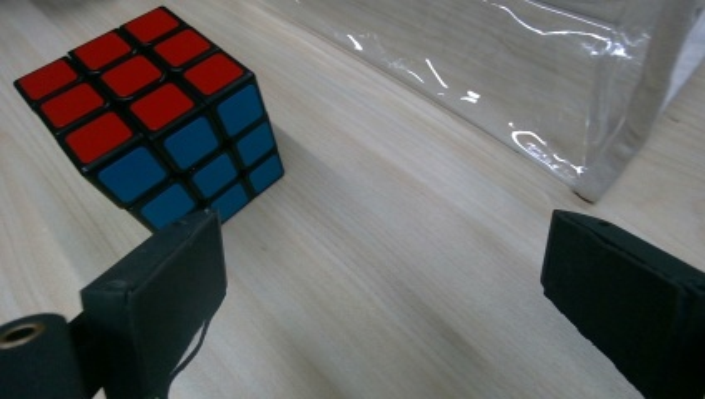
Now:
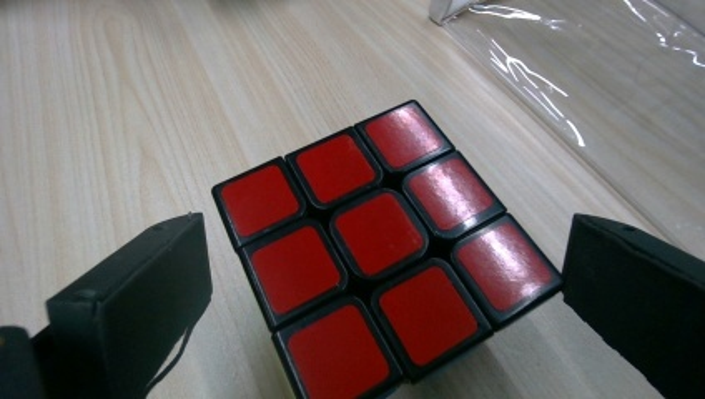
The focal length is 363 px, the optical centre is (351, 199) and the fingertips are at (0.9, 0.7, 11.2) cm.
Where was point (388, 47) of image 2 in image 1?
[204, 15]
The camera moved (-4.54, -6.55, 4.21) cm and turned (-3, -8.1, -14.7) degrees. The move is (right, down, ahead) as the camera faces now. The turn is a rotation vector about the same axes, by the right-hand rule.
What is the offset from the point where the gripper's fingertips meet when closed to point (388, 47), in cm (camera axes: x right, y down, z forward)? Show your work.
In image 1: (204, 15)
Lens distortion: small
Corrected for the turn = (204, 15) rotated by (3, 8.1, 14.7) degrees = (309, -27)
Shift in x = 309 − 388 = -79 px
Pixels from centre = 309 − 351 = -42 px
Depth = (focal length × move right − pixels from centre × move ahead) ÷ shift = (363 × (-4.54) − (-42) × 4.21) ÷ (-79) = (-1648.02 − (-176.82)) ÷ (-79) = -1471.2 ÷ (-79) = 18.6 cm
Right of the camera = (x − centre x) × depth ÷ focal length = (388 − 351) × 18.6 ÷ 363 = 1.9 cm
Down from the camera = (y − centre y) × depth ÷ focal length = (47 − 199) × 18.6 ÷ 363 = -7.8 cm
Offset = (right, down, depth) − fingertips = (1.9, -7.8, 18.6) − (0.9, 0.7, 11.2) = (1.0, -8.5, 7.4) cm
Between the fingers? no
